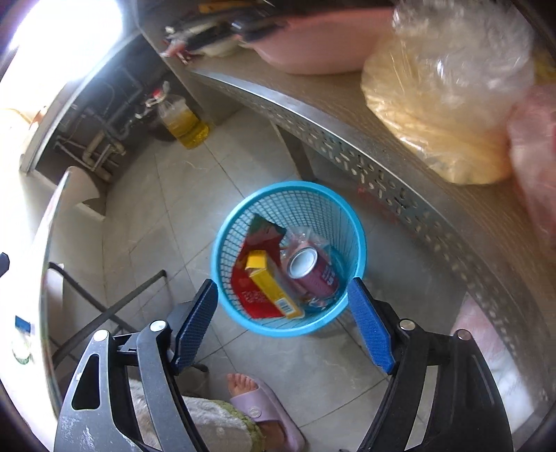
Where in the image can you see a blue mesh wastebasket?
(323, 205)

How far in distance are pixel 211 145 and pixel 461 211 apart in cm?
96.2

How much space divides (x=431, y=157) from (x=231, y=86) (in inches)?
14.65

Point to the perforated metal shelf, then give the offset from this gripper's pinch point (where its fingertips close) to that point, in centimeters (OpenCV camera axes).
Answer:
[382, 167], offset (8.2, -8.9, 3.4)

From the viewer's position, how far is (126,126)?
3.294 feet

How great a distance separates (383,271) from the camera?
0.456m

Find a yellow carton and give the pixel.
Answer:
[273,287]

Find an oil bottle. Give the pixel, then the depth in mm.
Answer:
(184, 123), 828 mm

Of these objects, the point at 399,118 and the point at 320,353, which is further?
the point at 320,353

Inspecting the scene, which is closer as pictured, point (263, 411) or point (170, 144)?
point (263, 411)

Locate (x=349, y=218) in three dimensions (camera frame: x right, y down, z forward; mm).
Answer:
(98, -17, 315)

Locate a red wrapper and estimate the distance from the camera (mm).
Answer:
(264, 231), 407 mm

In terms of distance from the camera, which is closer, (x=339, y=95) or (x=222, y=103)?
(x=339, y=95)

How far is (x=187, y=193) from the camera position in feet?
2.617

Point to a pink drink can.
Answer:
(313, 273)

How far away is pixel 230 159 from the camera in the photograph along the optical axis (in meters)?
0.786

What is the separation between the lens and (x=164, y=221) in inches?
30.80

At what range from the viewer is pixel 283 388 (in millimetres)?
419

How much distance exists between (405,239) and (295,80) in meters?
0.424

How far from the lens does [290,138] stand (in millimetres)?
469

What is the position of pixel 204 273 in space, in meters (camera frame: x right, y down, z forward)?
(-0.246, 0.137, 0.616)

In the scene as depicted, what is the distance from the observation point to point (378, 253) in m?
0.475

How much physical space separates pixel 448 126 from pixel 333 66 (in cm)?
18.4
